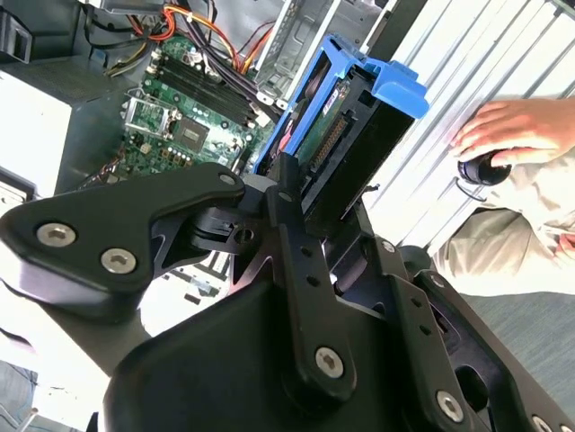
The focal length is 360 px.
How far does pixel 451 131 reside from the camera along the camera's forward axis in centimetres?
49.7

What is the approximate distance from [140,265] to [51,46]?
1.692 feet

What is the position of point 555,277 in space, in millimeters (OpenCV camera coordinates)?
(612, 144, 799)

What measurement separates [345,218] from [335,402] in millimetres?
86

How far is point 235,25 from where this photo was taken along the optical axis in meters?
0.46

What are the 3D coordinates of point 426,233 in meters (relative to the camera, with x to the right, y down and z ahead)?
(0.228, 0.032, 0.578)

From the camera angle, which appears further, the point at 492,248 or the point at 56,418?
the point at 56,418

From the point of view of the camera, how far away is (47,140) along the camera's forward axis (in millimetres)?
392

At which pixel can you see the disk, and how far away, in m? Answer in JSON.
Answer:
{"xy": [359, 118], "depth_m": 0.123}

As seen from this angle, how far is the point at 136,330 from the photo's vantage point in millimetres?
68

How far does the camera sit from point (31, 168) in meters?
0.41

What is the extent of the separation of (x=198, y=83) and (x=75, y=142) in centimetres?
17.1

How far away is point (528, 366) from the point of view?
6.063 ft

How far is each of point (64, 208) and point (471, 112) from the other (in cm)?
52.7

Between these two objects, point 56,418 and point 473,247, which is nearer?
point 473,247

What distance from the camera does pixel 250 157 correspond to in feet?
1.72

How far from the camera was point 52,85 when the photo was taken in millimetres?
385

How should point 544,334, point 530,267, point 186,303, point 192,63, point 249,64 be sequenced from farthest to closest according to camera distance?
1. point 544,334
2. point 530,267
3. point 186,303
4. point 192,63
5. point 249,64
